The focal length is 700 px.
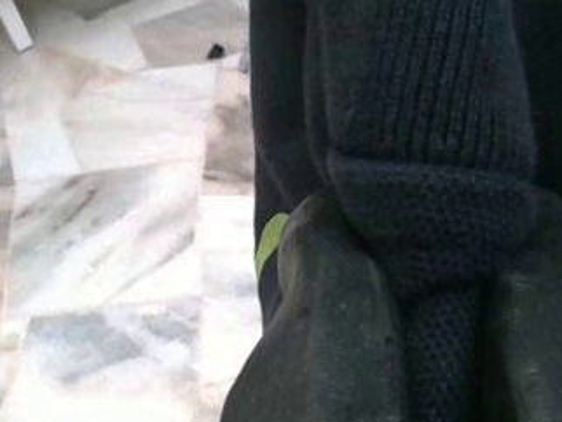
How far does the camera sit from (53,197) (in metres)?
1.24

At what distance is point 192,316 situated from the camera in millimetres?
1022

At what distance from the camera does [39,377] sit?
1.00 meters

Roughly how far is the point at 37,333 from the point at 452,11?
1.06 meters

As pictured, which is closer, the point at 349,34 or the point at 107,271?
the point at 349,34

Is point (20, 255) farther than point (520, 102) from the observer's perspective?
Yes

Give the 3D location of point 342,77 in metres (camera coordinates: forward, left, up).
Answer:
(0.071, -0.006, 0.014)

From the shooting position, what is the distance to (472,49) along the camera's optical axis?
66 mm

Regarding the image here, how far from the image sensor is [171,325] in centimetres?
101.8

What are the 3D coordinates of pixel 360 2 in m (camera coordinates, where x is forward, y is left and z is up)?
(0.069, -0.008, 0.021)

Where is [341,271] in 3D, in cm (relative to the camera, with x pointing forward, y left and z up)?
(6.9, -0.6, -0.6)

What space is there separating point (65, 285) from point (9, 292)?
3.39 inches

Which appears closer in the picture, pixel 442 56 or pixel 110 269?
pixel 442 56

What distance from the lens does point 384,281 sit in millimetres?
69

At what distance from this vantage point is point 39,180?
127.5cm

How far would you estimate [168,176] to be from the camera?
122.8cm

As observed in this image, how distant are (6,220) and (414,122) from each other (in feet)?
4.07

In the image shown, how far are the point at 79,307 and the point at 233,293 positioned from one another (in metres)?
0.23

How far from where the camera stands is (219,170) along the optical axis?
121.7cm

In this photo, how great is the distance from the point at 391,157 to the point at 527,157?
0.01m

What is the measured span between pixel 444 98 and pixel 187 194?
1135 mm
